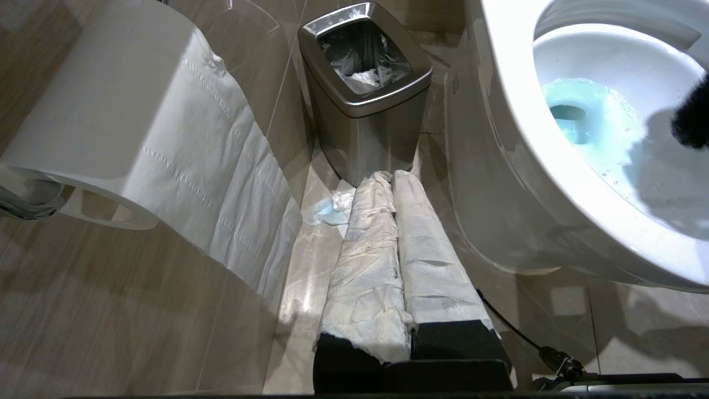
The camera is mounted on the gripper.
Can you tell how far the surface at (274, 223) is from the camera?
Answer:
345 millimetres
Estimate the camera's range to the surface at (323, 39).
Answer:
662 millimetres
what is distance of the surface at (560, 231) to the camera
Answer:
397 millimetres
Am I right that the surface at (466, 200) is closer to the camera than the surface at (260, 76), or not? (Y/N)
Answer:
N
